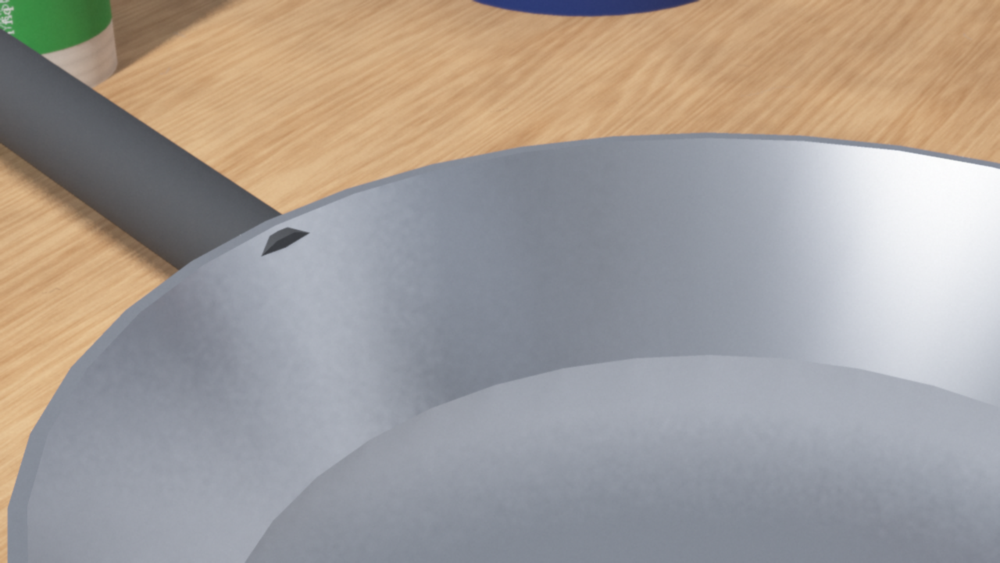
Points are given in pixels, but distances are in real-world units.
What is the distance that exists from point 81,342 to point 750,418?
0.153 meters

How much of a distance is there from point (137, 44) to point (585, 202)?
0.233m

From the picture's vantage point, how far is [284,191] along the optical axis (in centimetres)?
47.9

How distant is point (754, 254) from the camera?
1.295 feet

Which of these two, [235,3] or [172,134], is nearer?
[172,134]

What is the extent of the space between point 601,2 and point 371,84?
9.0 centimetres

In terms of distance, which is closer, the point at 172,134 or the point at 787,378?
the point at 787,378

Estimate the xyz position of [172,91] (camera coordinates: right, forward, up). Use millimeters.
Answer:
(-98, 541, 57)

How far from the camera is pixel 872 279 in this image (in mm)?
389

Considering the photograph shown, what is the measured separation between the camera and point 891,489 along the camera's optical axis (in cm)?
35.0

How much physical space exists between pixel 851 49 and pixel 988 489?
24.0 centimetres

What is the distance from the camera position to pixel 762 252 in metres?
0.394

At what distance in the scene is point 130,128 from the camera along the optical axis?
386 millimetres

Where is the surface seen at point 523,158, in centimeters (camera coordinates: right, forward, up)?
(0.5, 39.1, 2.7)

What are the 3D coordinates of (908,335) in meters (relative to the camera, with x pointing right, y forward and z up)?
(0.087, 0.386, -0.012)

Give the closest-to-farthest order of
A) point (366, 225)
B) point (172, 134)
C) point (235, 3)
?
1. point (366, 225)
2. point (172, 134)
3. point (235, 3)

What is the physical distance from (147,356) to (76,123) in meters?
0.080

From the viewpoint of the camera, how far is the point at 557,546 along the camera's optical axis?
0.336 m

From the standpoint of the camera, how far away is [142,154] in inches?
14.95

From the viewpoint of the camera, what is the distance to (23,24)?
52.2 centimetres

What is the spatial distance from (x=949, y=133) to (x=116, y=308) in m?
0.235

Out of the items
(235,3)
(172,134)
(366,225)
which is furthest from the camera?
(235,3)
